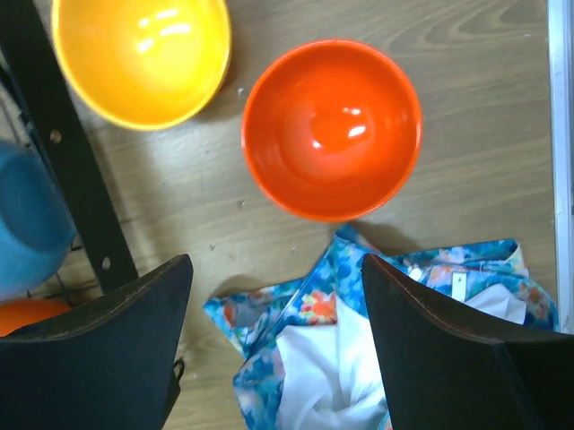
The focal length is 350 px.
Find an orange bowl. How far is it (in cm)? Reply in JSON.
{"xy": [332, 130], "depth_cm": 25.0}
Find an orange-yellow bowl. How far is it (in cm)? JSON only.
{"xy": [146, 62], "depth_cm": 25.2}
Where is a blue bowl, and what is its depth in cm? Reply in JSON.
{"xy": [37, 226], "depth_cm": 23.2}
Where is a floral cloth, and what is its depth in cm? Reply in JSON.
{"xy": [252, 318], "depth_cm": 29.3}
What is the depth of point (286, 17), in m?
0.255
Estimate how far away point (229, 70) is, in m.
0.268
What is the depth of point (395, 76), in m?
0.197
